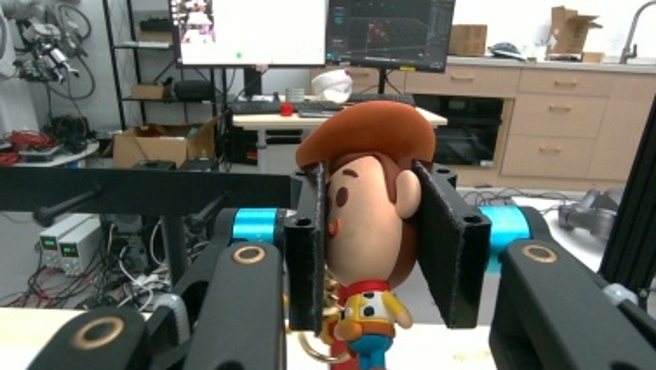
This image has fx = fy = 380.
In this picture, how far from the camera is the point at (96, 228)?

5.0ft

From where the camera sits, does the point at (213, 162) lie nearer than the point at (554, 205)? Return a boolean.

True

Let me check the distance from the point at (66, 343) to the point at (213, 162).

5.9ft

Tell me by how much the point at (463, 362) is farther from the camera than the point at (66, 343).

1.0ft

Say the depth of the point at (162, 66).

9.4ft

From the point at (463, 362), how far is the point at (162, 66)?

10.1ft

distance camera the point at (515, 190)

7.9ft

